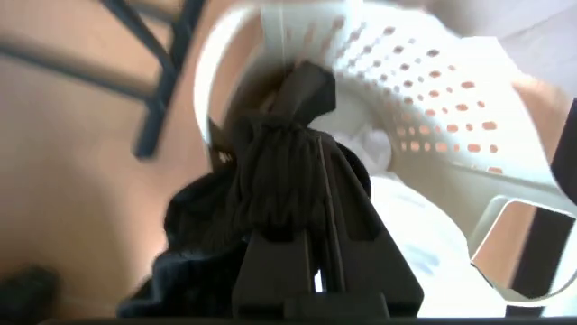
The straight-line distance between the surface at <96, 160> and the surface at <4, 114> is 0.19m.
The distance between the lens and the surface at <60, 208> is 0.58m.
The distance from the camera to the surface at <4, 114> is 0.55m.
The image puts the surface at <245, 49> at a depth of 0.63m.
